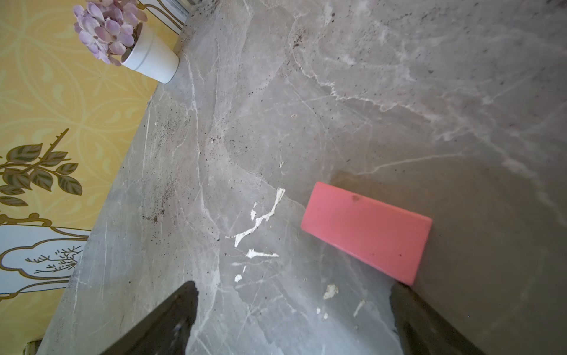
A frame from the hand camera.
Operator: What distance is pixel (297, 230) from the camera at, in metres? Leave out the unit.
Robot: 0.133
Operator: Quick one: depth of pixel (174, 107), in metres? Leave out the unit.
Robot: 0.294
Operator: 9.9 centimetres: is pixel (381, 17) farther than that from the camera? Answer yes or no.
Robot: Yes.
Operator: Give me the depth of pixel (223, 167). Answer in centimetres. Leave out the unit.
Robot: 19.3
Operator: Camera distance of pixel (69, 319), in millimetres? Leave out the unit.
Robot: 304
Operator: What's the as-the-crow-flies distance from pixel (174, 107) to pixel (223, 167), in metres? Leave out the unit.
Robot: 0.170
